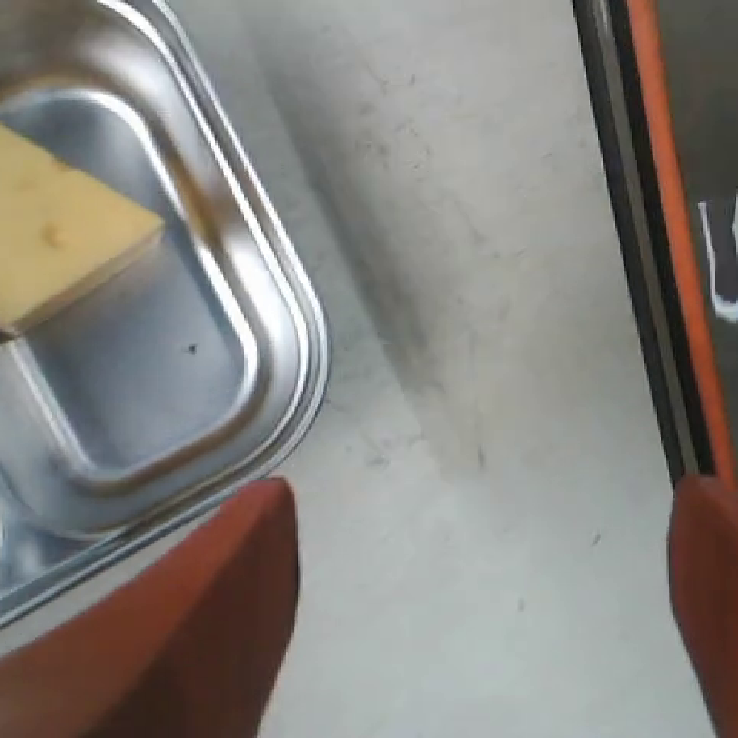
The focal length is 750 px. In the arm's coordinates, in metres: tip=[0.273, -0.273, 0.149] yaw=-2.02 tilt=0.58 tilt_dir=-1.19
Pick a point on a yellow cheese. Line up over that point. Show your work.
Yellow cheese: at (63, 231)
Spot straight below the gripper: (298, 448)
Error right in the picture ≈ -0.071 m
Error up in the picture ≈ 0.065 m
Picture right, in the arm's axes = (cos(yaw), sin(yaw)) = (cos(-2.02), sin(-2.02)) = (-0.434, -0.901)
Picture up, in the arm's axes = (-sin(yaw), cos(yaw)) = (0.901, -0.434)
Move = error right * picture right + error up * picture up = -0.071 * (-0.434, -0.901) + 0.065 * (0.901, -0.434) = (0.089, 0.036) m
Target = tip + move = (0.273, -0.273) + (0.089, 0.036) = (0.362, -0.237) m
Length of the move = sqrt(0.089^2 + 0.036^2) = 0.096 m
Lined up before moving (within 0.02 m)? 0.096 >= 0.02, so no
